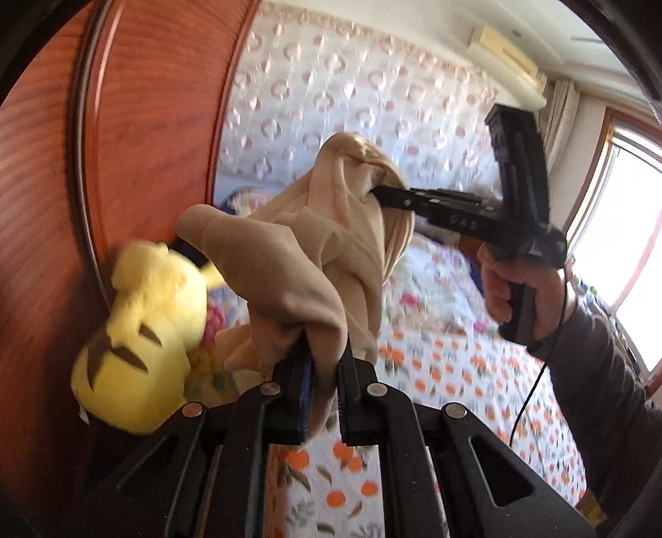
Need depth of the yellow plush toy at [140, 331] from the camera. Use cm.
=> approx. 32.3 cm
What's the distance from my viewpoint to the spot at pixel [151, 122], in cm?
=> approx. 39.9 cm
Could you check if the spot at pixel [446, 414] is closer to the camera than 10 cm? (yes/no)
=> yes
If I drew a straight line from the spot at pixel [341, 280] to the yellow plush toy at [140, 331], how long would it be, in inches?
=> approx. 14.2 in
